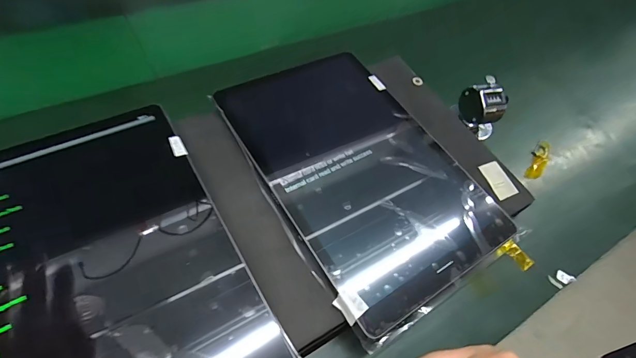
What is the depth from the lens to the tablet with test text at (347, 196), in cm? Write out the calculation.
Edges: (278, 72), (444, 290)
Real size parallel to the image plane ~ 24.3 cm
Apparent size = sqrt((444 - 278)**2 + (290 - 72)**2) = 274 px
Focal length ~ 350 px
Depth = focal length * real size / apparent size = 350 * 24.3 / 274 = 31.0 cm
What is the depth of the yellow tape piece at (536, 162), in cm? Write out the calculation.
Edges: (545, 141), (532, 179)
Real size parallel to the image plane ~ 4.6 cm
Apparent size = sqrt((545 - 532)**2 + (179 - 141)**2) = 40 px
Depth = focal length * real size / apparent size = 350 * 4.6 / 40 = 40.2 cm
